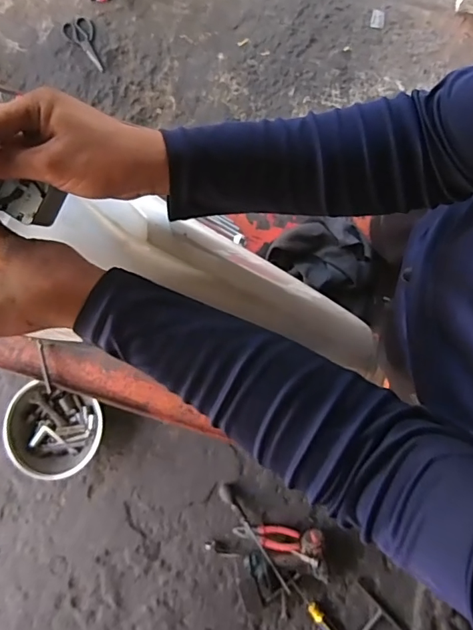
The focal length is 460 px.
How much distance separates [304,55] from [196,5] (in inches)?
16.23

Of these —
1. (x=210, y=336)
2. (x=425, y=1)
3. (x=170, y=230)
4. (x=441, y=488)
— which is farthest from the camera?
(x=425, y=1)

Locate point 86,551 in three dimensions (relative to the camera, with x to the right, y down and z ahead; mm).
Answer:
(-418, 619, 1486)

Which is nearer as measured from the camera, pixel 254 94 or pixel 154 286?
pixel 154 286

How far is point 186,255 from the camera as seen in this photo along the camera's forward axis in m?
0.390

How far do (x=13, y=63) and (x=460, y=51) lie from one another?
4.952 feet

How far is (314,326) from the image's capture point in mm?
433

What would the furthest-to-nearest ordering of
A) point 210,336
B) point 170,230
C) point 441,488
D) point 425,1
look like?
point 425,1
point 170,230
point 210,336
point 441,488

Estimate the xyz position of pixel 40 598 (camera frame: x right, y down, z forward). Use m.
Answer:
(-0.539, 0.735, 1.501)

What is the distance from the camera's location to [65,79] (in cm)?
141.2

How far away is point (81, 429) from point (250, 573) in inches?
23.21

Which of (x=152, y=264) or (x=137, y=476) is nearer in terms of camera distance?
(x=152, y=264)

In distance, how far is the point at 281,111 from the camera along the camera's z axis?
141.5 cm

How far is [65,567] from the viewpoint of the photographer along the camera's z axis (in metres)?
1.494

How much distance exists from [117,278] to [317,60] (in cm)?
139.5

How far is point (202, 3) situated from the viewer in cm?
135.9

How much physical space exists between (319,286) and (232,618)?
102.3cm

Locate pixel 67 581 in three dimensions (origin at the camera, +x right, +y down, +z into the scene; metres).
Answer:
(-0.465, 0.693, 1.494)

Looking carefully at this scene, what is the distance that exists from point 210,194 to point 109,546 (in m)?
1.371

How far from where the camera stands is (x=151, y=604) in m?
1.493

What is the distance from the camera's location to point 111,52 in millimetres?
1393

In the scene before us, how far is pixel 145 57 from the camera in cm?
139.2
